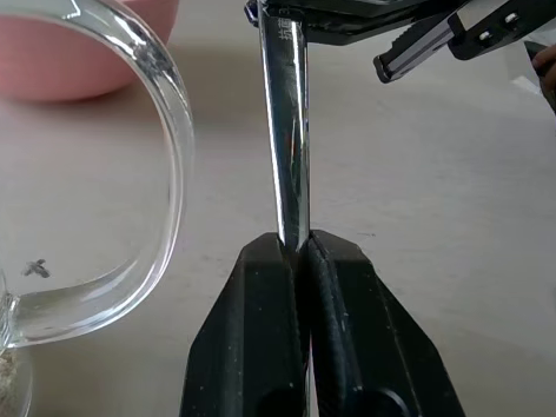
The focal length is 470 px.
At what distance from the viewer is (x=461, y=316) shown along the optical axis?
6.06 inches

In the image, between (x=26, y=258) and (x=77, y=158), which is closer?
(x=26, y=258)

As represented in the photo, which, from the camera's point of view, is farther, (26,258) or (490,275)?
(490,275)

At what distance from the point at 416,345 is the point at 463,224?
145 mm

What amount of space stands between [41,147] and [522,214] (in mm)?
209

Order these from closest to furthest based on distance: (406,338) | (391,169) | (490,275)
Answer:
(406,338)
(490,275)
(391,169)

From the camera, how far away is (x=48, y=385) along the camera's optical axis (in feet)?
0.347

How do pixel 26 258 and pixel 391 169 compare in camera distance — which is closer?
pixel 26 258

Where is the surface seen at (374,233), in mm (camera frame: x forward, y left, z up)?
(182, -37, -10)

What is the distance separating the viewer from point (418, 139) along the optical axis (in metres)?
0.250

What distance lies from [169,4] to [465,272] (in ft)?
0.614

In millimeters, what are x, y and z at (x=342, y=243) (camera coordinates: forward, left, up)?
(86, -12, -6)

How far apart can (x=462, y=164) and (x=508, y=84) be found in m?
0.136

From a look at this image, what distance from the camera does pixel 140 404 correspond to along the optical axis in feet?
0.354

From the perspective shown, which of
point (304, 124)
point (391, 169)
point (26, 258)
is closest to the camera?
point (304, 124)

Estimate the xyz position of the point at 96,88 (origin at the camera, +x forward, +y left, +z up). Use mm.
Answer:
(213, 86, 57)

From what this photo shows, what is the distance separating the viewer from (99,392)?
0.108 metres

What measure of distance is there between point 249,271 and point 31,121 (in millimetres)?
174

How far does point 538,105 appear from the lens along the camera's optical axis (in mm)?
313

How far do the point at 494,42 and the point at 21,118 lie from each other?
7.49 inches

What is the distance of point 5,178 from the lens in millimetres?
168

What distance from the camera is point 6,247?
13.8cm

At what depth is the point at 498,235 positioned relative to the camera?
0.195 m
